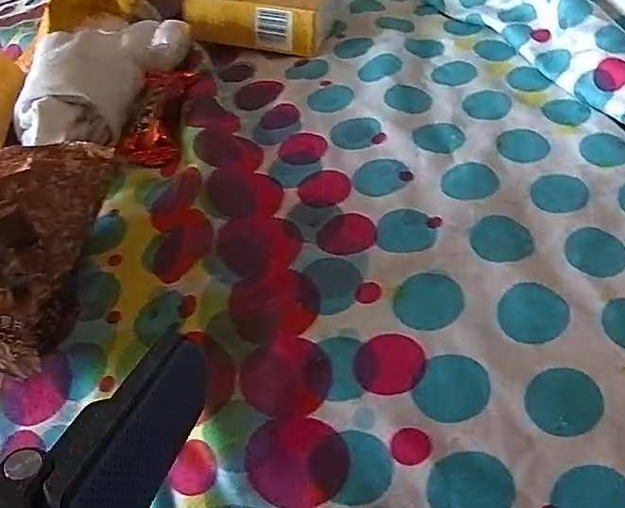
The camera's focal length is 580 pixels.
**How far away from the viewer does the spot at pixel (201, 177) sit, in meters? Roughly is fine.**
about 0.25 m

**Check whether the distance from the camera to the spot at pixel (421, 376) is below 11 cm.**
no

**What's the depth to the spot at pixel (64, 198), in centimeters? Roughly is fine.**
about 21 cm

